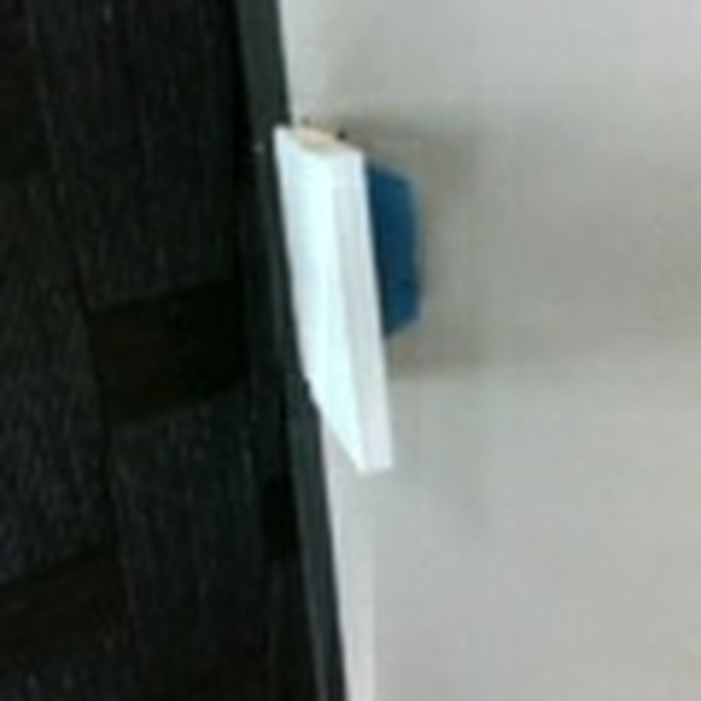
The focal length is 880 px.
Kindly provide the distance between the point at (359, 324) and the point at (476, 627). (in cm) 9.6 cm
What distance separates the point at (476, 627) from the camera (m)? 0.186 m
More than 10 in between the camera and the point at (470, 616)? nope
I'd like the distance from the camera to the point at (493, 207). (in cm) 14.7 cm
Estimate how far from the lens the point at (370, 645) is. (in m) 0.189 m
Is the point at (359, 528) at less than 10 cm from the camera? nope
